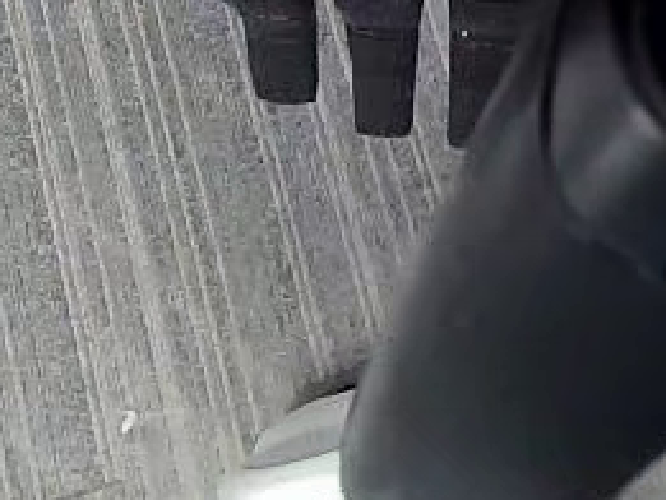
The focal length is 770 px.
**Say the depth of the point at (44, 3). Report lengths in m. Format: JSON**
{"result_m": 0.658}

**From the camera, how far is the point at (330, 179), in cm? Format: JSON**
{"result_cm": 62.3}

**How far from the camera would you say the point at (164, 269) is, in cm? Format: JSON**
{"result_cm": 63.3}

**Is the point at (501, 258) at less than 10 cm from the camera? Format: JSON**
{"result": true}

